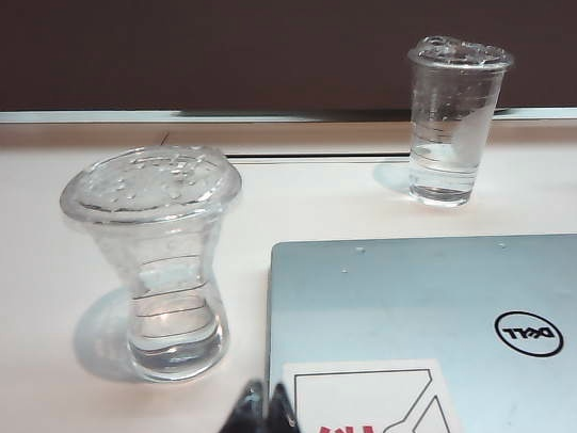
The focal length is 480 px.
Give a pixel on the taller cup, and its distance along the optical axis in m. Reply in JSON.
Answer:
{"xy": [453, 121], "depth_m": 0.440}

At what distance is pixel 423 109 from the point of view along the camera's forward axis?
0.451m

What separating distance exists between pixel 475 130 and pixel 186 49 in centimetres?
40.7

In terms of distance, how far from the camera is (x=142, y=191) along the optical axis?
25.4 centimetres

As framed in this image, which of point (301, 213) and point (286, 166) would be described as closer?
point (301, 213)

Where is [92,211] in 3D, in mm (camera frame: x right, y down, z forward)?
(-94, -2, 239)

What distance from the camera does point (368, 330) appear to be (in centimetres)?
30.6

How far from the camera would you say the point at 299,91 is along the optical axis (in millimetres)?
693

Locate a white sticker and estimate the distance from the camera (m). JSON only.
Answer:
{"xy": [374, 413], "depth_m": 0.254}

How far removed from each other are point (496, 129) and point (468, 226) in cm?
30.0

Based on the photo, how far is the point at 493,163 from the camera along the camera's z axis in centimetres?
57.9

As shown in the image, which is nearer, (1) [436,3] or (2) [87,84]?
(1) [436,3]

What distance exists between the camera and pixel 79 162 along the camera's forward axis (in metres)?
0.598

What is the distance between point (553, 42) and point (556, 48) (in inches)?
0.44

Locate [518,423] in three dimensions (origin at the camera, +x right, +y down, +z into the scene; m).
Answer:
(0.118, 0.106, 0.245)

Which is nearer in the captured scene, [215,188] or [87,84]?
[215,188]

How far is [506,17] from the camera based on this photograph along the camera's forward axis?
2.081 feet

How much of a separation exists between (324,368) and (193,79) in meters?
0.515

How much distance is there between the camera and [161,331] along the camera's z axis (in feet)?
0.924
